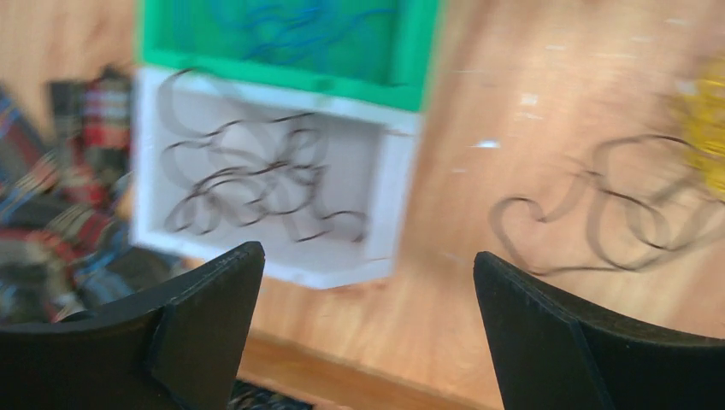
distance left right from fingers to the plaid cloth seen at x=71, y=264, in cm? left: 26.6
What's the distance to the plaid cloth seen at x=71, y=264 from the camera position, in cm? 32.5
